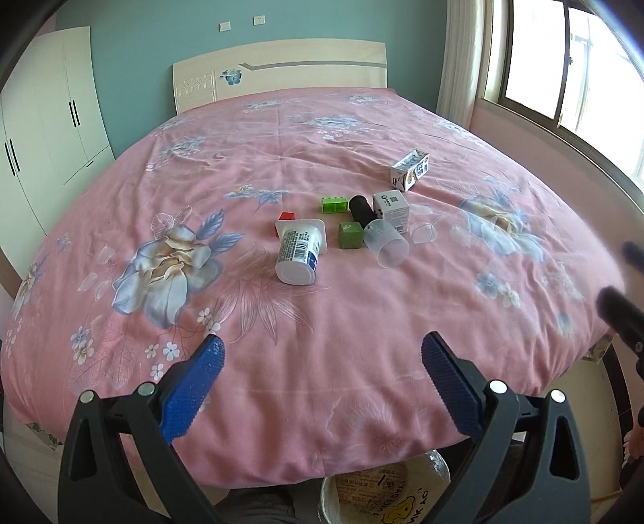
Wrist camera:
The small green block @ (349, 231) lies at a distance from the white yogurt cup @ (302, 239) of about 80 mm.
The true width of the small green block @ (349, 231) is 35 mm.
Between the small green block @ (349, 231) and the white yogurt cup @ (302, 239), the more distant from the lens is the small green block.
